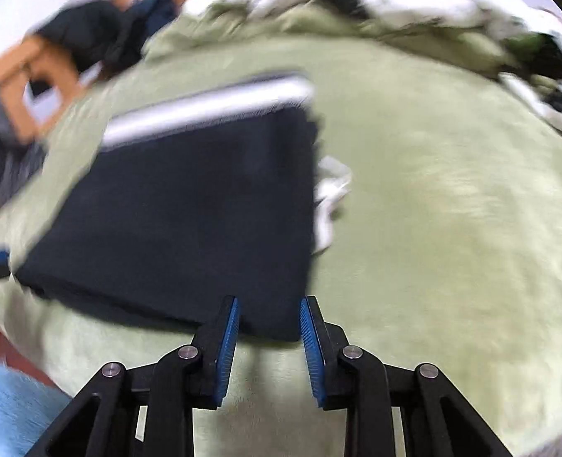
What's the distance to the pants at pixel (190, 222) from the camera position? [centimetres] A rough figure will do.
18 centimetres.
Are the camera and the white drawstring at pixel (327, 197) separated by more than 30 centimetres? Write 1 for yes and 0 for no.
0
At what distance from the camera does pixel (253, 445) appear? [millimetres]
118 millimetres.
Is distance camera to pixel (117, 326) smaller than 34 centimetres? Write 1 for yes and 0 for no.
1
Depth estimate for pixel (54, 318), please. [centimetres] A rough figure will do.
18 centimetres.
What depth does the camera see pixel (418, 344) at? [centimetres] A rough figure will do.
14 centimetres.
